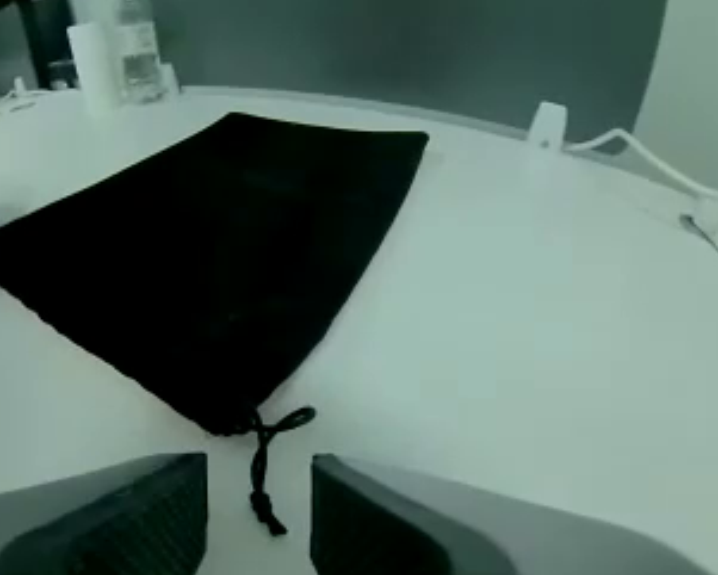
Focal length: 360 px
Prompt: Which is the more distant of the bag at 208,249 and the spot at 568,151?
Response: spot at 568,151

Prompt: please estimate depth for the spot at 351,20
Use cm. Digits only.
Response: 40.9

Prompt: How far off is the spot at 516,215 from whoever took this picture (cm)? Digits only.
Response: 28.7

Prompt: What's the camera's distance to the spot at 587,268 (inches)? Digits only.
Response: 9.6

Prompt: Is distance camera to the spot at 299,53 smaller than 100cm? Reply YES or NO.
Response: YES

